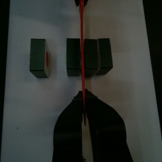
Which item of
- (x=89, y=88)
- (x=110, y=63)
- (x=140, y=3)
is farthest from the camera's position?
(x=140, y=3)

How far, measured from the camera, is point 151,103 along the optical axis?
16.5 cm

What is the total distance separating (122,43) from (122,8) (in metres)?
0.056

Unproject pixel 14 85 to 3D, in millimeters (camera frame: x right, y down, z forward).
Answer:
(-100, 4, 153)

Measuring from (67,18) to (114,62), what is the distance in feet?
0.326

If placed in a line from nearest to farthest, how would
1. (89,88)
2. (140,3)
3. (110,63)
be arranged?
(110,63) → (89,88) → (140,3)

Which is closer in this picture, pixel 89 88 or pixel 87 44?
pixel 87 44

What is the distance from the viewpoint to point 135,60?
176mm

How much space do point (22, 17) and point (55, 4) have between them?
0.190 ft

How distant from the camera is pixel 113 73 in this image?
0.169 metres

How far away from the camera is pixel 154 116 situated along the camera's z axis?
0.530ft

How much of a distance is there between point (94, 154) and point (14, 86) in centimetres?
13.3

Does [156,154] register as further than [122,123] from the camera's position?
Yes

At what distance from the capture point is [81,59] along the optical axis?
132mm

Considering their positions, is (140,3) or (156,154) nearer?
(156,154)

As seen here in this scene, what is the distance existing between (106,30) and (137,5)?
79 mm

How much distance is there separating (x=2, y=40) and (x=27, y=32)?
3.9cm

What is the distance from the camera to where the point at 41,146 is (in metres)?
0.143

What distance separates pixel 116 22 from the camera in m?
0.186

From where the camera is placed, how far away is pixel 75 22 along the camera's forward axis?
7.06 inches

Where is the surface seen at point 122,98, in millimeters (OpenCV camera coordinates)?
(67, 21, 163)

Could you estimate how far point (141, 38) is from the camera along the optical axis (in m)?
0.184

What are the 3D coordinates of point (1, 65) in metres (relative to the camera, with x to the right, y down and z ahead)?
(-0.122, -0.018, 0.156)
